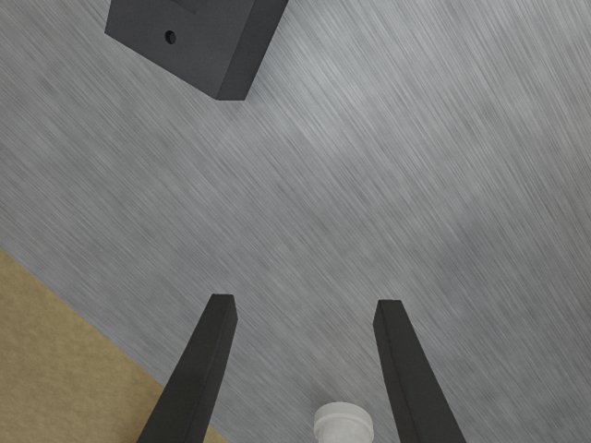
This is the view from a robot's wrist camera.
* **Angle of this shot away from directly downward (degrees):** 24 degrees
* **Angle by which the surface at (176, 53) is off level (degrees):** 0 degrees
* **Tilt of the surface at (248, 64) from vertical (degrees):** 0 degrees
